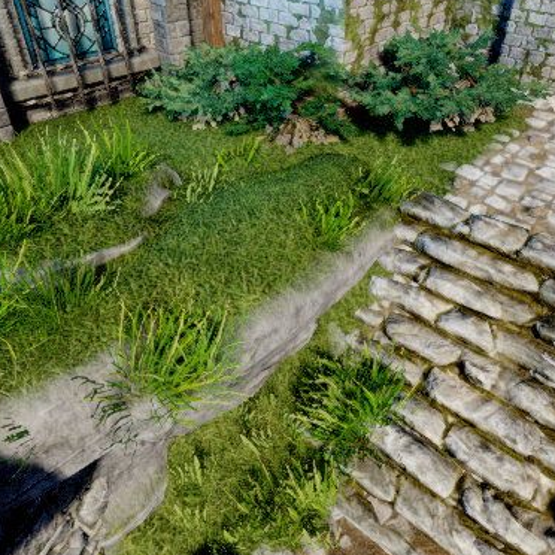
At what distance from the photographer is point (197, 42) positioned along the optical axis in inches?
319

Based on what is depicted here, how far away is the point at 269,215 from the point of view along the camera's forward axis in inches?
207

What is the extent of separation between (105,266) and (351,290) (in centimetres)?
280

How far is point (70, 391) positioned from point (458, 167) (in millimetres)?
5394

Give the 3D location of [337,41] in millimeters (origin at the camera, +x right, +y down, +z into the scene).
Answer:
(863, -3385, 6405)

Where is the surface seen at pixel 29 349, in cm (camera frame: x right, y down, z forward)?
(-181, 50, 366)

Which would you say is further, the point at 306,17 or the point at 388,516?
the point at 306,17

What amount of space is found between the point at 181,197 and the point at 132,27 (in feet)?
11.1

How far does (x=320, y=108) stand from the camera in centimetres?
703

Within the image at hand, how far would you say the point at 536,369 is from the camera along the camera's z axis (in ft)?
15.9

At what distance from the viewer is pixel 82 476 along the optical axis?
460 centimetres

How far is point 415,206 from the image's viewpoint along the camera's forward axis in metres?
5.90

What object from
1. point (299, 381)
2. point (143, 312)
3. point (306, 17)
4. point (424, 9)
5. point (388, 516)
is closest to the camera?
point (143, 312)

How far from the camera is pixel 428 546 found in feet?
15.6

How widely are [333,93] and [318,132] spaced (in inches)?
25.1

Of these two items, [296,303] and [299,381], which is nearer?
[296,303]

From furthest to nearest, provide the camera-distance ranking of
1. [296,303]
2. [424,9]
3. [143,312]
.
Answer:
[424,9], [296,303], [143,312]

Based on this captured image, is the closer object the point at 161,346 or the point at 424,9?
the point at 161,346

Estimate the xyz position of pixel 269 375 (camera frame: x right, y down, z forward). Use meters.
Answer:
(-0.08, 1.05, 5.50)

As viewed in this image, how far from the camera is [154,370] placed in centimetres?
382

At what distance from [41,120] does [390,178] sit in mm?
5198

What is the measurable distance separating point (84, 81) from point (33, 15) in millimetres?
1037

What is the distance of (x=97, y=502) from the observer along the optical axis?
4859mm
